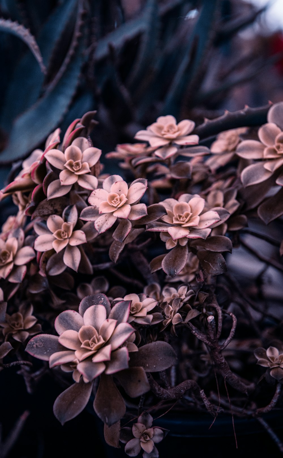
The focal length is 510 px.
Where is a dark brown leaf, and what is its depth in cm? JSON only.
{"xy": [108, 401], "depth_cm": 38.1}
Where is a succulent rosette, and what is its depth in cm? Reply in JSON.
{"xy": [98, 357], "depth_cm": 36.8}
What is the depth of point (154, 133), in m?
0.51
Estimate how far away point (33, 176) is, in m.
0.46
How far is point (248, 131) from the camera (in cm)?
54.9
